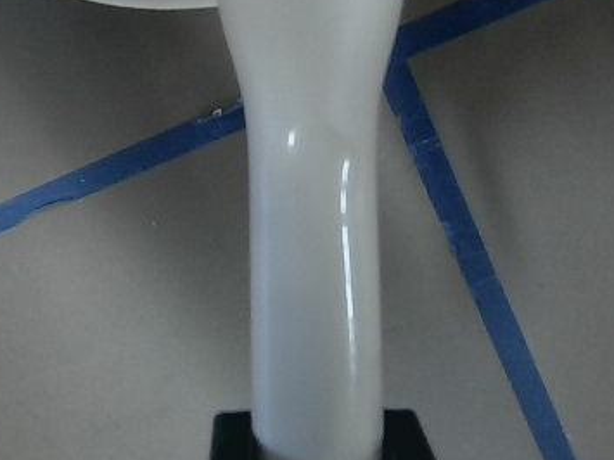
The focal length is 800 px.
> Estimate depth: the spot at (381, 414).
5.8 inches or so.
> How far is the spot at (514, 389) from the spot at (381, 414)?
About 5.5 inches.
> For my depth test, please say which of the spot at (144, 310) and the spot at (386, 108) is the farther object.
My answer is the spot at (144, 310).
